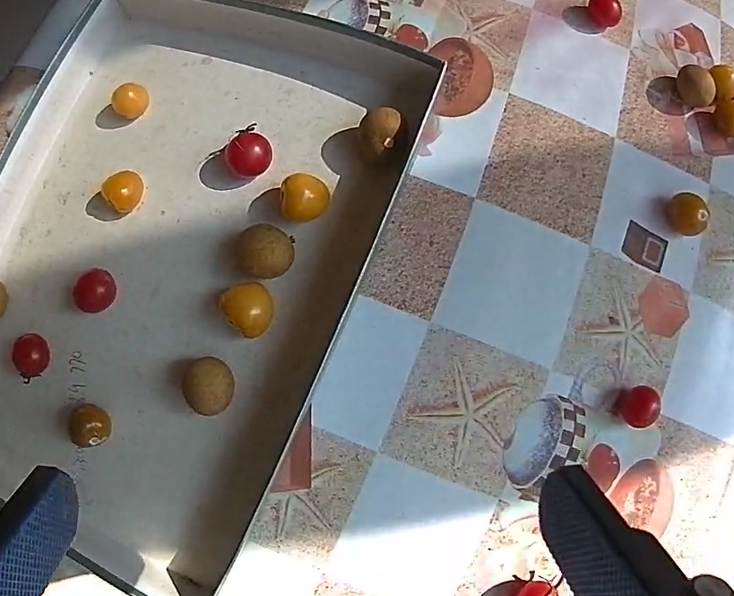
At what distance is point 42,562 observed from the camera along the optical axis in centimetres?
8.3

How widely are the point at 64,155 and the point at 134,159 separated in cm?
5.0

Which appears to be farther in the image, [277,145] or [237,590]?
[277,145]

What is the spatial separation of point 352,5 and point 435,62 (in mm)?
86

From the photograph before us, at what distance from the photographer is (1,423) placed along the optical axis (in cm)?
25.7

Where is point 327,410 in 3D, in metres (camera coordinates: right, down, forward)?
(-0.018, 0.053, 0.258)

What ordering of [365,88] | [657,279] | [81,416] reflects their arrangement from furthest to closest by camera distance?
[365,88] → [657,279] → [81,416]

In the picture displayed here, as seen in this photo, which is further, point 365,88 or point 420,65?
point 365,88

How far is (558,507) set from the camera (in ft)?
0.338

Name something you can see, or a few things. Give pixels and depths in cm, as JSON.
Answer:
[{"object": "tomato", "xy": [604, 10], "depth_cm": 27.3}]

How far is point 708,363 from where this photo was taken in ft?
0.828

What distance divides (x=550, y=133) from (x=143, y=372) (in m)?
0.246

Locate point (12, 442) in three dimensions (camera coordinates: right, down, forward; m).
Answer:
(-0.197, 0.081, 0.255)

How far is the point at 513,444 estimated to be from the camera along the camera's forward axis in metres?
0.252

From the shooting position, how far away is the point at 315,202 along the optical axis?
256 mm

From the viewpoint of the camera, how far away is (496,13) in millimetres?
291

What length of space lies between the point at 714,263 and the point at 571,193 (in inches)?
3.66

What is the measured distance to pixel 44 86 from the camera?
0.850 ft
